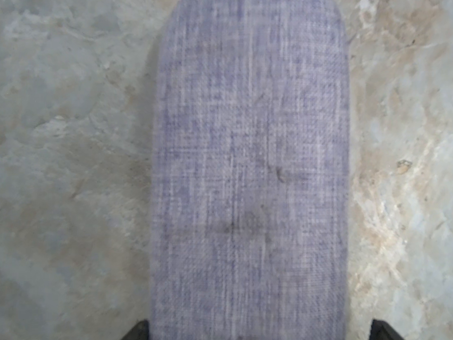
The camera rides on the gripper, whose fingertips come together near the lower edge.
Q1. pointing at the cloth seen at x=251, y=162: required horizontal and vertical move
(Unit: centimetres) Format: JSON Count left and up as positive.
A1. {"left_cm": 0.4, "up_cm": 5.5}

Q2. The cloth seen at x=251, y=162 is how far from the camera? (Unit: centimetres) Format: JSON
A2. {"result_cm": 7.9}

